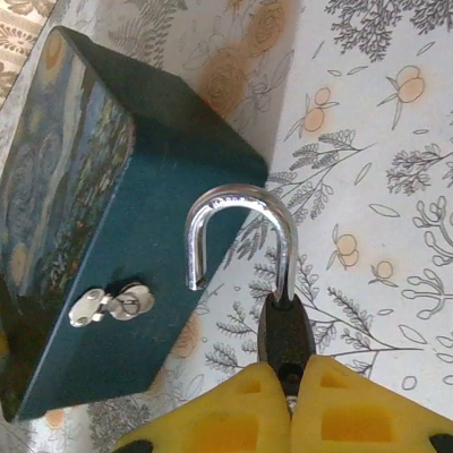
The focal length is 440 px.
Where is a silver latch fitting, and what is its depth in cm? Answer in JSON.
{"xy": [111, 304], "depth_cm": 19.5}
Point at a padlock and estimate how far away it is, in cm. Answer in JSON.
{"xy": [284, 335], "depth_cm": 9.7}
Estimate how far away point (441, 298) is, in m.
0.154
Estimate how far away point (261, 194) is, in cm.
9.4
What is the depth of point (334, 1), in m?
0.201
